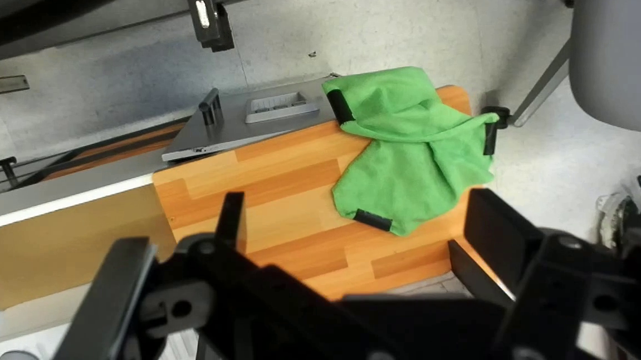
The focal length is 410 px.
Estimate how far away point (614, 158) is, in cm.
121.7
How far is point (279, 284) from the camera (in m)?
0.091
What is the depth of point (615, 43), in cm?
53.2
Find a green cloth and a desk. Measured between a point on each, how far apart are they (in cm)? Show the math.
Green cloth: pixel (412, 153), depth ~ 49.8 cm
Desk: pixel (294, 221), depth ~ 52.7 cm
Gap across the image ~ 16.7 cm
Depth gap = 52.7 - 49.8 = 2.9 cm
Distance = sqrt(gap across the image**2 + depth gap**2) = sqrt(16.7**2 + 2.9**2) = 16.9 cm
